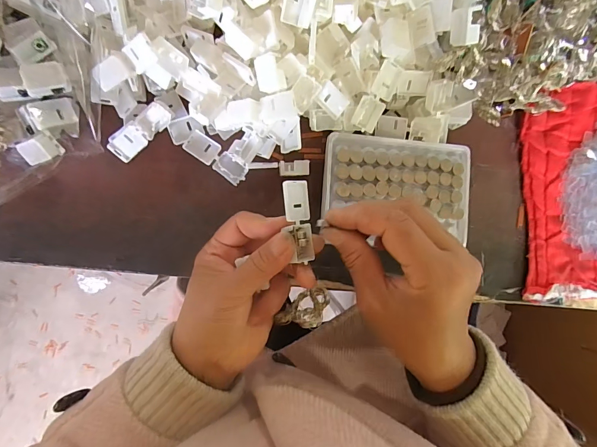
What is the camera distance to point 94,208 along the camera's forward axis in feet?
0.962

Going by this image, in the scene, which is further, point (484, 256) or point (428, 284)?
point (484, 256)

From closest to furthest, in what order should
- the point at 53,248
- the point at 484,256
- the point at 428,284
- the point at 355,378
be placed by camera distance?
the point at 428,284
the point at 53,248
the point at 484,256
the point at 355,378

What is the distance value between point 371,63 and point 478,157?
146 mm

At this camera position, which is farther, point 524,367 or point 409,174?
point 524,367

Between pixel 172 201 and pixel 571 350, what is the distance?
1004 mm

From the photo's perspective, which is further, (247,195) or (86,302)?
(86,302)

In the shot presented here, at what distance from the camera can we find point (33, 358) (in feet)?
3.065

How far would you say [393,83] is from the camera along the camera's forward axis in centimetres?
28.3

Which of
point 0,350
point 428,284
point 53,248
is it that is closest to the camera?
point 428,284

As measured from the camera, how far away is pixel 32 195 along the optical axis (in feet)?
0.938

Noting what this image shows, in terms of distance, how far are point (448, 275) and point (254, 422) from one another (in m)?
0.172

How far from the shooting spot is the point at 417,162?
1.001ft

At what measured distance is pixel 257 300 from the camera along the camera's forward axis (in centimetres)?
25.3

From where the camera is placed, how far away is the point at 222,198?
30.5 cm

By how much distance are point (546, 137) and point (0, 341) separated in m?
1.247

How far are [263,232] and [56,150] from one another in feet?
0.543

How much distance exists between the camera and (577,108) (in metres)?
0.346

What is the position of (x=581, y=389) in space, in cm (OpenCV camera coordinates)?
(66.1, 38.8, 81.7)

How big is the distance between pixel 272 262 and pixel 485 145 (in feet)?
0.821

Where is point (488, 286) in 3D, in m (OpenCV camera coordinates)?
(0.184, 0.061, 0.338)

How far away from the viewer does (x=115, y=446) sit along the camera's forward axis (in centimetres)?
23.7

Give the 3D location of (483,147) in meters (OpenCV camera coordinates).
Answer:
(0.180, -0.074, 0.340)
